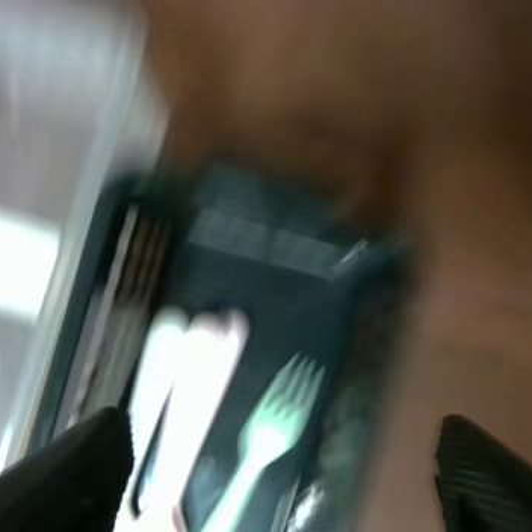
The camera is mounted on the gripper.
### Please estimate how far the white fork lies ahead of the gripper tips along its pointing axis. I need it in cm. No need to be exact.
14 centimetres

